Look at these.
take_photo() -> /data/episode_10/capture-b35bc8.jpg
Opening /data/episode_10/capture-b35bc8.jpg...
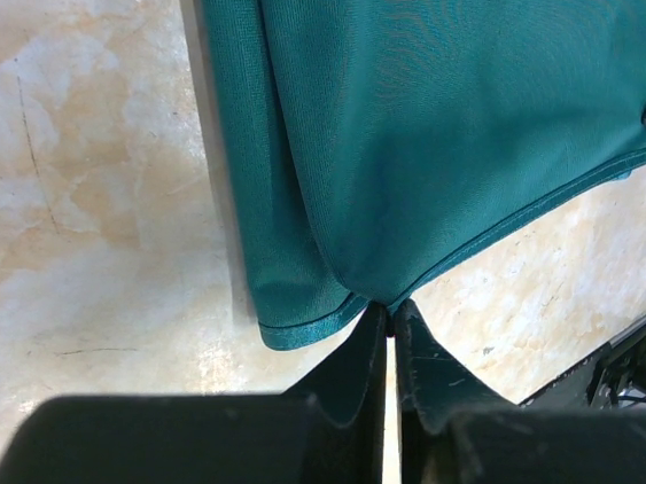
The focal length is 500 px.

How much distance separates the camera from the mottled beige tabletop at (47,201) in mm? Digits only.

123

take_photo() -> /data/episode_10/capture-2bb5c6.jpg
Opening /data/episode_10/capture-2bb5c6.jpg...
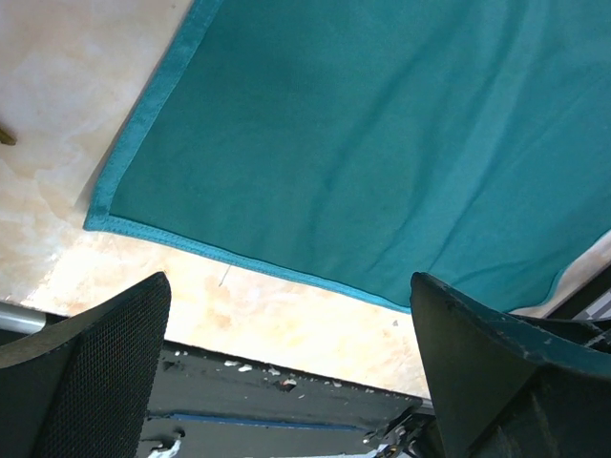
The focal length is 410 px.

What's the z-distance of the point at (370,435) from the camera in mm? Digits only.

534

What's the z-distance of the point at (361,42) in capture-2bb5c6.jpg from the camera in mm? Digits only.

178

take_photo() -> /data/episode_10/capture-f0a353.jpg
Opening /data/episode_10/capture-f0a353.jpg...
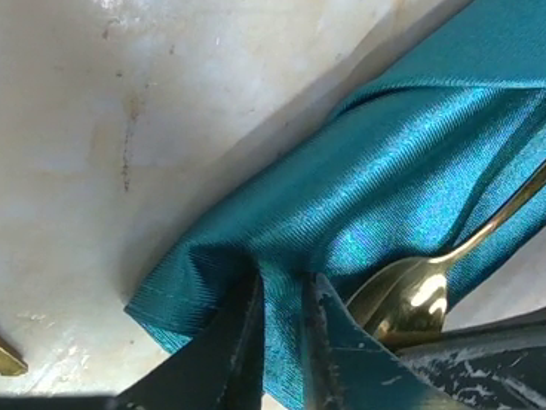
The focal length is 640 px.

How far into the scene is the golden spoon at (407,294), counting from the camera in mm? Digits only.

158

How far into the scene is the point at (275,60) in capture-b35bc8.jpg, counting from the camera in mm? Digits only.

134

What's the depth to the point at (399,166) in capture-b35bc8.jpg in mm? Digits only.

164

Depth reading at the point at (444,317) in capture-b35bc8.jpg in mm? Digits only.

248

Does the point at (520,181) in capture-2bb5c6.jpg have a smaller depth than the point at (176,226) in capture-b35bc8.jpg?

No

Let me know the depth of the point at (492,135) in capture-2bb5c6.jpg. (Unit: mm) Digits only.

257

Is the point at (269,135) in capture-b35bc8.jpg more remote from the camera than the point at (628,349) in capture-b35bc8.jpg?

No

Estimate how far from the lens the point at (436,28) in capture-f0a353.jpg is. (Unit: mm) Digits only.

136

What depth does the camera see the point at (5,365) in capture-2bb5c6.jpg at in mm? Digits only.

65

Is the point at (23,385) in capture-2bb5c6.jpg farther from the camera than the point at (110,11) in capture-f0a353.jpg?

No

